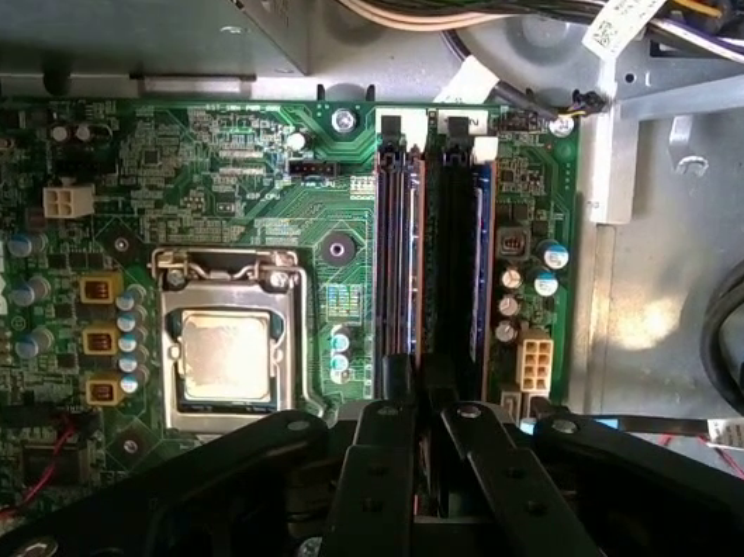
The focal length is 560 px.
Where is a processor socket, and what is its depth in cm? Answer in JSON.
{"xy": [225, 345], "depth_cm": 19.1}
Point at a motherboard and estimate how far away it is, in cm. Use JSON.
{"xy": [154, 274], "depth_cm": 18.8}
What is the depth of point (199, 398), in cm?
19.5
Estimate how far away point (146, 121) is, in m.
0.19
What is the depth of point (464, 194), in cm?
17.3
